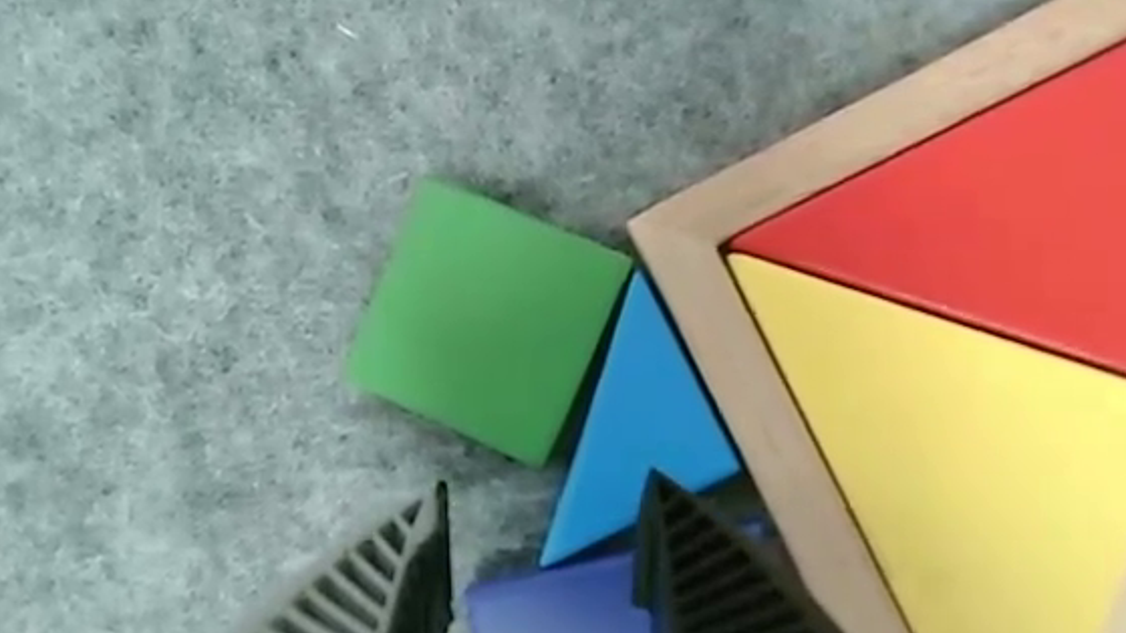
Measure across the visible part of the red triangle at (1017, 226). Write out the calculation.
Real span ≈ 4.0 cm
Endpoints: (965, 121), (1084, 361)
Apparent span = √((1084 − 965)² + (361 − 121)²) = 268 px
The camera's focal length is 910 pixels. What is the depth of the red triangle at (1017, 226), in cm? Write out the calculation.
Distance from the camera = focal length × real span / apparent span = 910 × 4.0 / 268 = 13.6 cm
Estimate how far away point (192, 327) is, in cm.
15.8
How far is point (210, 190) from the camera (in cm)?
15.8
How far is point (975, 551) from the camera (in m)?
0.136
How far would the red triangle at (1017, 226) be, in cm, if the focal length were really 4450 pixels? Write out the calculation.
Distance from the camera = focal length × real span / apparent span = 4450 × 4.0 / 268 = 66.4 cm
